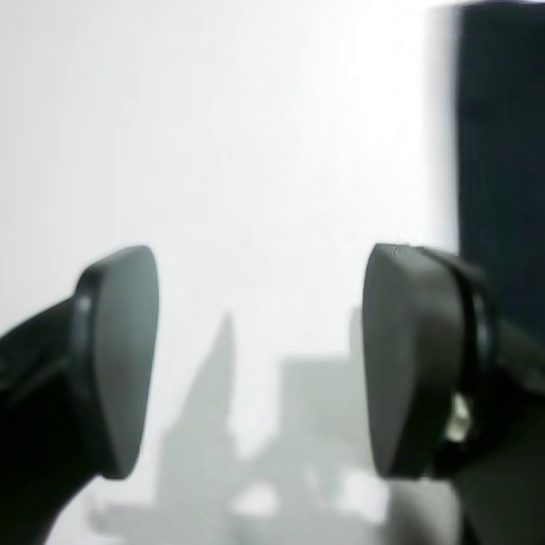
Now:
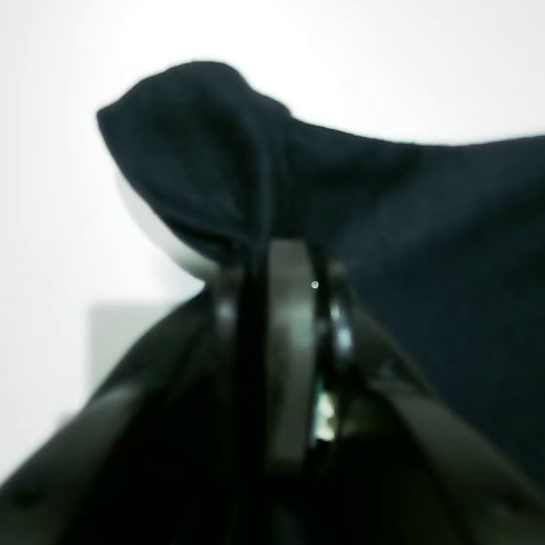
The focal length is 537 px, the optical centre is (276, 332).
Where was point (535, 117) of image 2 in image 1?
out of view
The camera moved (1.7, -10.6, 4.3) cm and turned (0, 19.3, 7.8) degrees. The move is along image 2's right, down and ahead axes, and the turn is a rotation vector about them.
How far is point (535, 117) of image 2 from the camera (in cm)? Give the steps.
Match in image 1: out of view, so can't triangulate
Depth ≈ 15.3 cm
